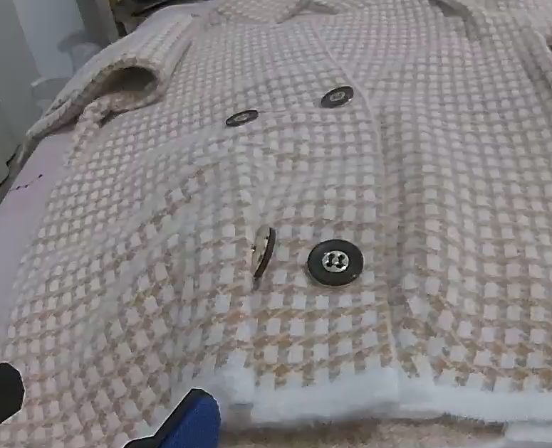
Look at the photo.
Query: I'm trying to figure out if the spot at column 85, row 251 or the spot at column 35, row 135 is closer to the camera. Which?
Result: The spot at column 85, row 251
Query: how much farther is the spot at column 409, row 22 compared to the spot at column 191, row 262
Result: About 21.5 cm
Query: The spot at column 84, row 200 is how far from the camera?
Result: About 30.6 cm
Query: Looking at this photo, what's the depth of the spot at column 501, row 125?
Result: About 25.7 cm
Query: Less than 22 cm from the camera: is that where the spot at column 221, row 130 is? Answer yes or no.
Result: No
